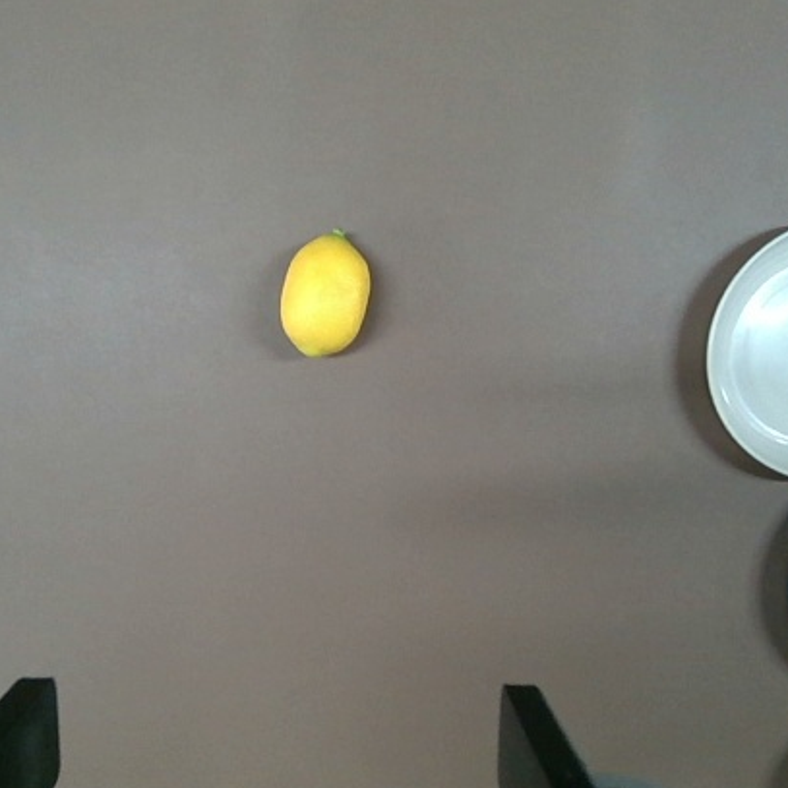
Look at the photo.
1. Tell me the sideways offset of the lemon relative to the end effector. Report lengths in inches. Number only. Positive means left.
-0.3
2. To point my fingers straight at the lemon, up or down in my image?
up
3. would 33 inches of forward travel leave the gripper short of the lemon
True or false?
False.
